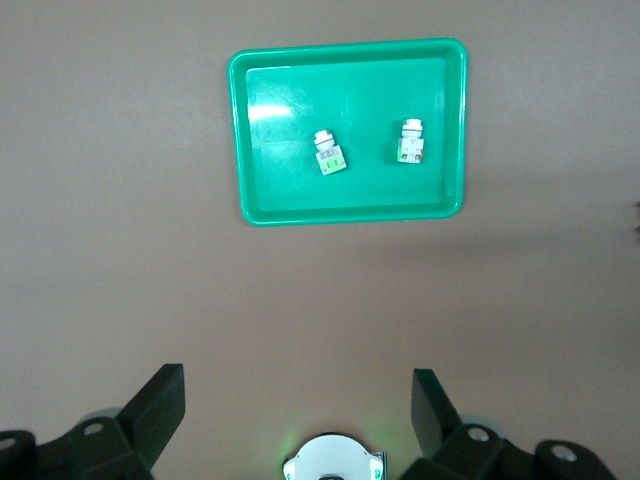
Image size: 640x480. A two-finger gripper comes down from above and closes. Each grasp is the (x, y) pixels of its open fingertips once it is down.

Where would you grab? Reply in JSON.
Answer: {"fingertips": [[310, 158], [344, 144]]}

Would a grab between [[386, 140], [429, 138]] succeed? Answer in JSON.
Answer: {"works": true}

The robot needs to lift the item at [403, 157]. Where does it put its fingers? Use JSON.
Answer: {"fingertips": [[390, 140], [425, 141]]}

